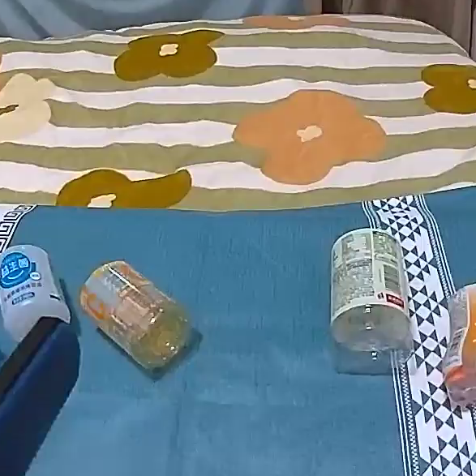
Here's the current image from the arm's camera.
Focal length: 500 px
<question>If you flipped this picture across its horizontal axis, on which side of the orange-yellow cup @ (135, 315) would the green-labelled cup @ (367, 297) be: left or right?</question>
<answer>right</answer>
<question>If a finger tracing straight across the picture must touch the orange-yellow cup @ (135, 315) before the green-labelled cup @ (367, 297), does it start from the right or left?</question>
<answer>left</answer>
